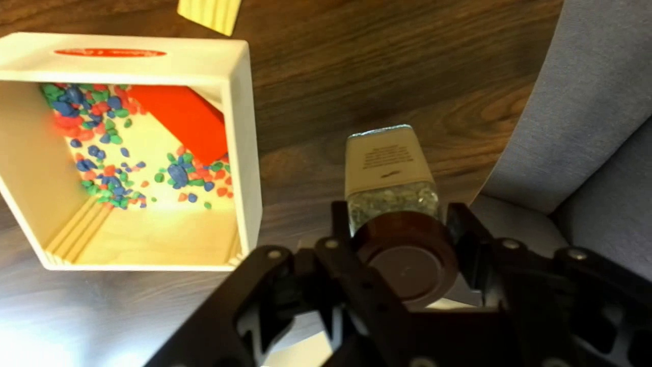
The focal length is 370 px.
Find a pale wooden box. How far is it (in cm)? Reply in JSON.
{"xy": [82, 238], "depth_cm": 25.4}
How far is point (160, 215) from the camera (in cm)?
28.5
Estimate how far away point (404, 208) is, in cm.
15.6
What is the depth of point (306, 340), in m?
0.410
